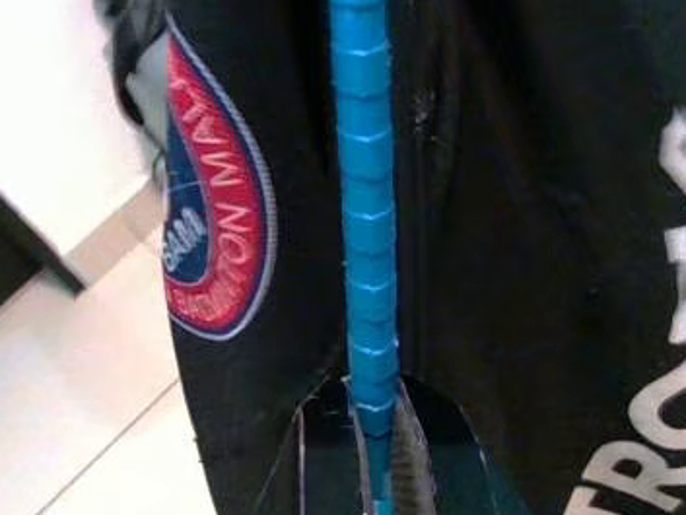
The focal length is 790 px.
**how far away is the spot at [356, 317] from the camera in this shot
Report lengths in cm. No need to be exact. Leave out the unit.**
9

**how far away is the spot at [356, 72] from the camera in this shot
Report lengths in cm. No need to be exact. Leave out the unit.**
8

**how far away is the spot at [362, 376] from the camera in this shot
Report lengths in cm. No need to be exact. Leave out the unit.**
9

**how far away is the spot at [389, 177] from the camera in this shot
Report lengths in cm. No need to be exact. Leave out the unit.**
9

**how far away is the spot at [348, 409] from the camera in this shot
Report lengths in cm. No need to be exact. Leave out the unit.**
9

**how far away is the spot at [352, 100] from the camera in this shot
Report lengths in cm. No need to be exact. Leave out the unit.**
8

